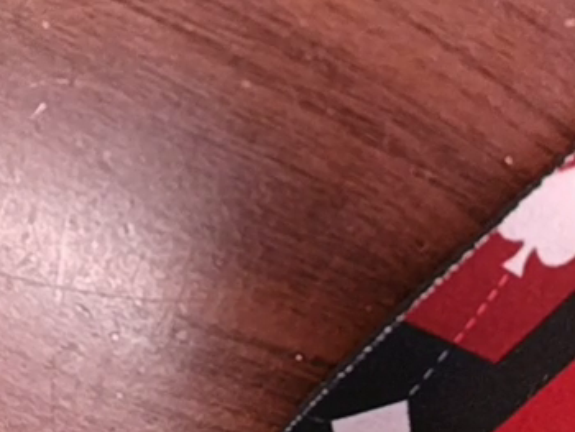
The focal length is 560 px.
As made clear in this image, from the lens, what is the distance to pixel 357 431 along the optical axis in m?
0.079

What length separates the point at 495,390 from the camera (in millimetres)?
76

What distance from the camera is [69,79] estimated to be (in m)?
0.066

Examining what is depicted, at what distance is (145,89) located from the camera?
6.6cm

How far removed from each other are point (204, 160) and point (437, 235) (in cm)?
3.1

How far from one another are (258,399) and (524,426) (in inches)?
1.66

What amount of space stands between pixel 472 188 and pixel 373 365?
2.7 cm

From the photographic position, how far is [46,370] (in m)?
0.081

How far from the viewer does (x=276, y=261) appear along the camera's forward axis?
0.239 feet

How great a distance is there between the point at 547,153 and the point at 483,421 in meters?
0.042

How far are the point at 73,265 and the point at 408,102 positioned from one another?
50 millimetres

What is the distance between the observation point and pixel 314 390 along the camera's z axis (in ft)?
0.260

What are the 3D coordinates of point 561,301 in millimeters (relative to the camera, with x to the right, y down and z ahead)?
(38, 12, 71)

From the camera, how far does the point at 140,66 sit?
0.065m

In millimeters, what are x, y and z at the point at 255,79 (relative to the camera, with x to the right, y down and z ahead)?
(-4, -16, 65)

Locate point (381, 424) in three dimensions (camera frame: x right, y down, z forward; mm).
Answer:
(14, 31, 78)

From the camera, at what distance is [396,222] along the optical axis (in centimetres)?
7.1

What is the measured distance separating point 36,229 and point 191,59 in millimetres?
32
